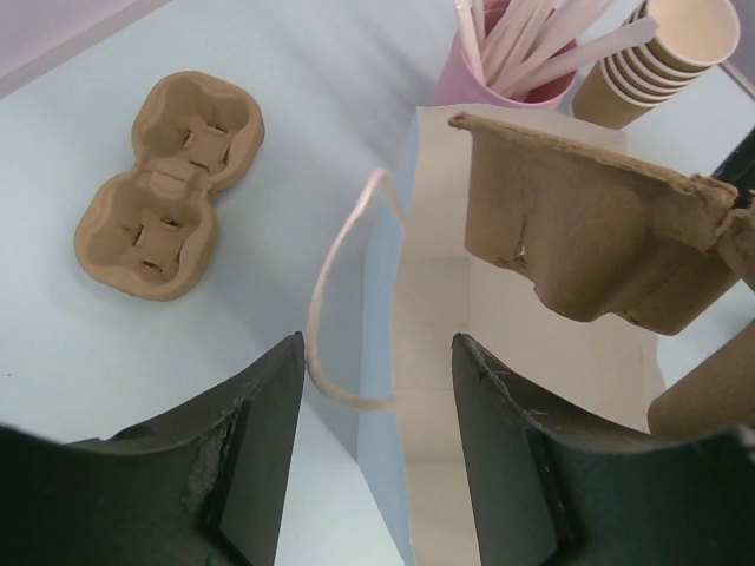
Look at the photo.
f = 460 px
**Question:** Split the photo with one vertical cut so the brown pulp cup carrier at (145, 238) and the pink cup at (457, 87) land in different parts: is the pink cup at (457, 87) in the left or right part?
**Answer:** right

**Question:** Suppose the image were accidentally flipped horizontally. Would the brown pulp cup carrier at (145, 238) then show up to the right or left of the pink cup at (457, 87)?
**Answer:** right

